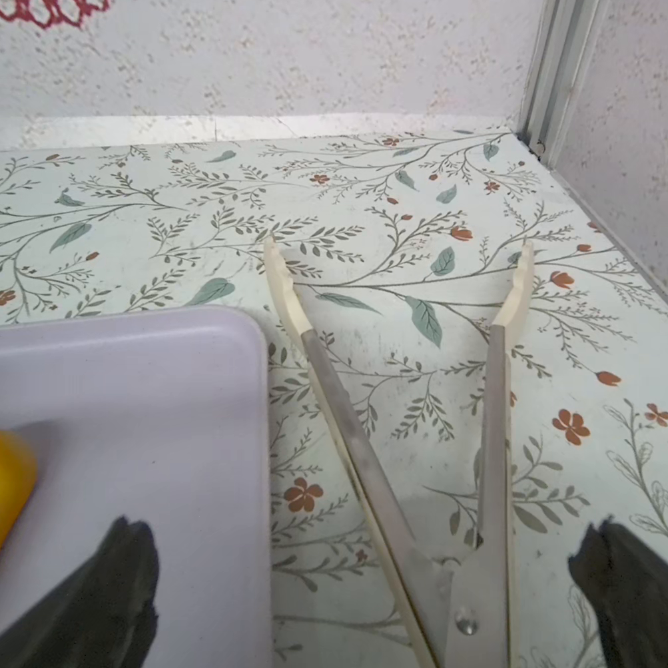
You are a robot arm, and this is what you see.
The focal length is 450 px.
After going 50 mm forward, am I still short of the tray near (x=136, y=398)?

Yes

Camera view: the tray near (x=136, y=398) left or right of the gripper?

Left

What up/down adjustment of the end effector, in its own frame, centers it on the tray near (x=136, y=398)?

Down 48 mm

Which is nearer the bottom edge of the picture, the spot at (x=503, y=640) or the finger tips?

The spot at (x=503, y=640)

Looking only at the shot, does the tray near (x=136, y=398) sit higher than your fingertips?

Yes

